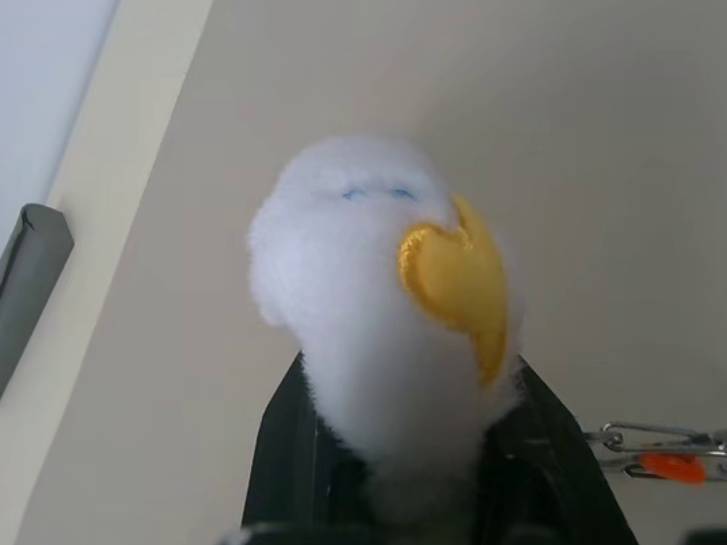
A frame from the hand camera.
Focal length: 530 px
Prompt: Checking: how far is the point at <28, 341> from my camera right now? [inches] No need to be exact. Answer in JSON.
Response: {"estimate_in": 16}

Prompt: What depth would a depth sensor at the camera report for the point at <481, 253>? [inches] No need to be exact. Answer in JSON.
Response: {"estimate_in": 3}

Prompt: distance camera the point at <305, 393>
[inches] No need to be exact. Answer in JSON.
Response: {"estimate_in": 3}

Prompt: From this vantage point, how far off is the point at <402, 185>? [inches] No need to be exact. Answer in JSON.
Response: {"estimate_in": 3}

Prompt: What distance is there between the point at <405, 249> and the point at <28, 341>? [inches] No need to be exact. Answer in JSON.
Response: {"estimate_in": 17}

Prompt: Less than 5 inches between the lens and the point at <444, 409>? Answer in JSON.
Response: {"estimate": true}

